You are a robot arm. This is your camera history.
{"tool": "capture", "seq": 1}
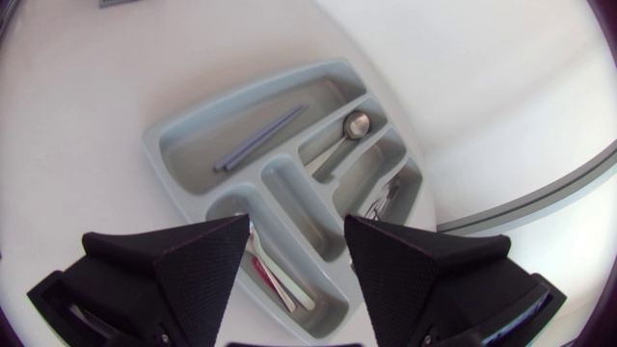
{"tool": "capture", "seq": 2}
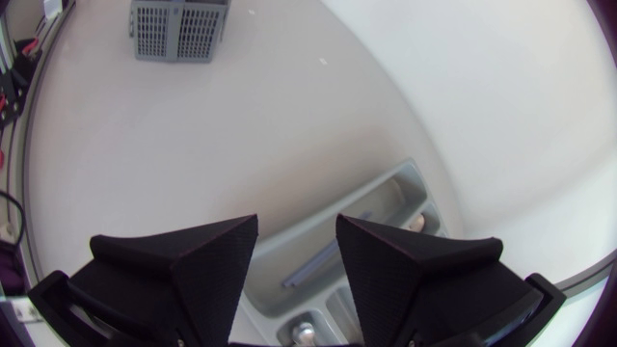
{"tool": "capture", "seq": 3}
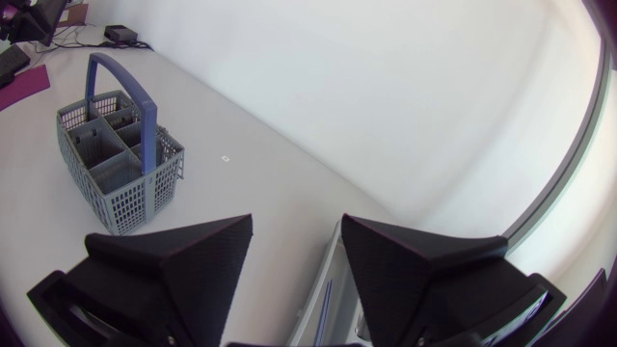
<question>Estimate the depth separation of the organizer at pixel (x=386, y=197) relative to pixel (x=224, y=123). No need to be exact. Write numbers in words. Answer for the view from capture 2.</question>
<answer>Eight centimetres</answer>
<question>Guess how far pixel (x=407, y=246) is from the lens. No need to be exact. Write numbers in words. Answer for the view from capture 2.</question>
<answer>Six centimetres</answer>
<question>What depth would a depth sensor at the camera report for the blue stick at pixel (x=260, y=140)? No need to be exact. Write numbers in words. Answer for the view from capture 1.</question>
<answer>Twenty-seven centimetres</answer>
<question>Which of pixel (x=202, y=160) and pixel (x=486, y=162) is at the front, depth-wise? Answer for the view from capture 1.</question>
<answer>Pixel (x=202, y=160)</answer>
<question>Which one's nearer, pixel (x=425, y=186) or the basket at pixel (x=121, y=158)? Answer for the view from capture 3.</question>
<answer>The basket at pixel (x=121, y=158)</answer>
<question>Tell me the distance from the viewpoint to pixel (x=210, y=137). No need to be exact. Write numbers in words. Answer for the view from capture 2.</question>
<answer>Twenty-eight centimetres</answer>
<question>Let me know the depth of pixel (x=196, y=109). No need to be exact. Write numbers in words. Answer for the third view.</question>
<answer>Sixty centimetres</answer>
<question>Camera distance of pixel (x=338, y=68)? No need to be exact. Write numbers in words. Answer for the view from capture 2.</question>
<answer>Fifty centimetres</answer>
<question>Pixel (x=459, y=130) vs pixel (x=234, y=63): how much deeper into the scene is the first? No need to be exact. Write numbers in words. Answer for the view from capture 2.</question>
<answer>Fifteen centimetres</answer>
